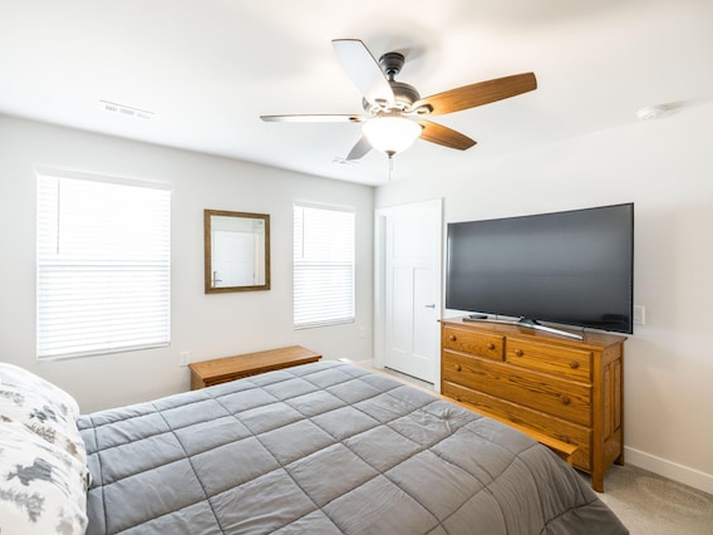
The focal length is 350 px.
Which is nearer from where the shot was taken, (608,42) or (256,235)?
(608,42)

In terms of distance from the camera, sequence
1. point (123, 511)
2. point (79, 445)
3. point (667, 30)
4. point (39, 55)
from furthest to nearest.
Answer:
point (39, 55)
point (667, 30)
point (79, 445)
point (123, 511)

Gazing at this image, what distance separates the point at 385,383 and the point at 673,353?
200 cm

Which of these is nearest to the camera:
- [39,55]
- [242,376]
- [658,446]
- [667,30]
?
[667,30]

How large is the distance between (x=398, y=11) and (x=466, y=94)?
0.44 m

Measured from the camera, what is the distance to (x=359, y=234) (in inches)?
180

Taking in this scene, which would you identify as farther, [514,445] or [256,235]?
[256,235]

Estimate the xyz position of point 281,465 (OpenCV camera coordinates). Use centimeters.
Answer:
(-28, 73, 129)

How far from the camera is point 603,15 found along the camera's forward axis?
1435 mm

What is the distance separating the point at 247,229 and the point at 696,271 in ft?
12.1

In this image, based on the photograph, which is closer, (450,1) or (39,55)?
(450,1)

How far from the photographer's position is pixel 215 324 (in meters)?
3.44

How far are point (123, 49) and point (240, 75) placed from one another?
547mm

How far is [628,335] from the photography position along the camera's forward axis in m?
2.51

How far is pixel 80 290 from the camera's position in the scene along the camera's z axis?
2818 millimetres

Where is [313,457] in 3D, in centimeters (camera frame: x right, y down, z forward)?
(-16, 73, 133)

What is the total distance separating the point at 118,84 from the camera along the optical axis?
2.07 metres

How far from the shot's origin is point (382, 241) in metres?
4.64

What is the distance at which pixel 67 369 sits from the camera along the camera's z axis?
108 inches

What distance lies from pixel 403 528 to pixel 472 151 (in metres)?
2.98

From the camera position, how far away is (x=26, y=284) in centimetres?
261

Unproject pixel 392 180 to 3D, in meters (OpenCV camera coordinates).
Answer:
(0.45, -1.09, 4.31)

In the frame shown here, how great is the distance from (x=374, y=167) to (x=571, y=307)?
230 centimetres
